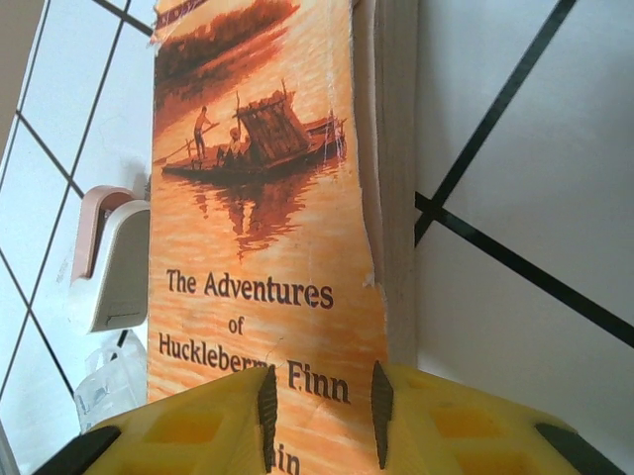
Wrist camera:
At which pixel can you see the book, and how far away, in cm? <258, 247>, 11.9 cm
